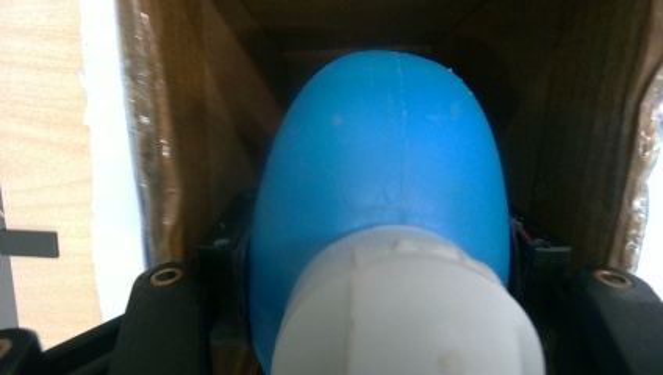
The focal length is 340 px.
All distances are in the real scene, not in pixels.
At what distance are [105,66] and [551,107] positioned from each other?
0.259 m

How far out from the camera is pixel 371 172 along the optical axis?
0.237ft

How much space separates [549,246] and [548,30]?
60mm

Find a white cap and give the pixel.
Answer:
(407, 311)

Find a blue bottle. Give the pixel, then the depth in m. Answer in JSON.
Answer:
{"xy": [383, 157], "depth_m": 0.073}

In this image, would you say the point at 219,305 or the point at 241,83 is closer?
the point at 219,305

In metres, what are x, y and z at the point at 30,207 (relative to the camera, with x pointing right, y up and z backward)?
(-0.232, -0.015, -0.259)

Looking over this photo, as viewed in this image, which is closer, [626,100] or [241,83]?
[626,100]

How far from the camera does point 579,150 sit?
0.079 m

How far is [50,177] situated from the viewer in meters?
0.254

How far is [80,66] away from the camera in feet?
0.783

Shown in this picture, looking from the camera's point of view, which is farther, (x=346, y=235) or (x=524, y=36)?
(x=524, y=36)

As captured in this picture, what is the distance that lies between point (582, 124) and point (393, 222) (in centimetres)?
5.1

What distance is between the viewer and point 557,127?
0.087 m

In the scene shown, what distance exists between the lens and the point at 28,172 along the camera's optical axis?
254 millimetres

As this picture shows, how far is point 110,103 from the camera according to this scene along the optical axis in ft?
0.757

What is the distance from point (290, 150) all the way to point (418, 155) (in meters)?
0.029

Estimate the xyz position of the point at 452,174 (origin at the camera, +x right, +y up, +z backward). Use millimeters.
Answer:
(27, 3, -74)

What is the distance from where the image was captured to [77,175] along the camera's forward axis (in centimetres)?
25.3
